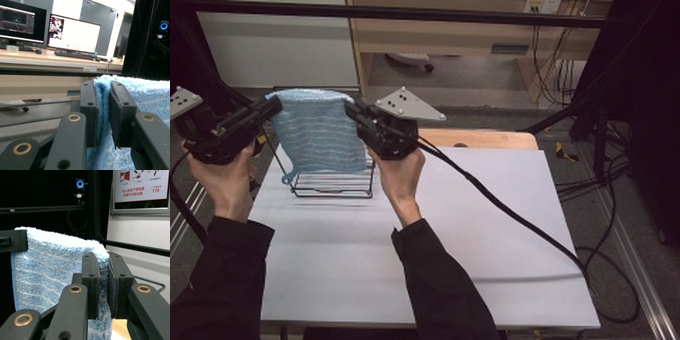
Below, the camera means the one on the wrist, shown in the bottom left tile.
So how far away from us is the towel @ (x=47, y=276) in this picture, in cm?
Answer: I'd estimate 17.4 cm.
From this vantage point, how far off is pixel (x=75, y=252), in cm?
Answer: Approximately 12.9 cm.
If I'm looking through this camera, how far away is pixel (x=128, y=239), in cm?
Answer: Somewhere near 149.5 cm.
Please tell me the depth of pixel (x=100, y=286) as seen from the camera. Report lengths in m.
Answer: I'd estimate 0.096 m.
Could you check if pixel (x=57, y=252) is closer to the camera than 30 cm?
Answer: Yes
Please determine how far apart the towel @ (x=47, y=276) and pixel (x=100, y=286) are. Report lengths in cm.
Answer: approx 9.4 cm
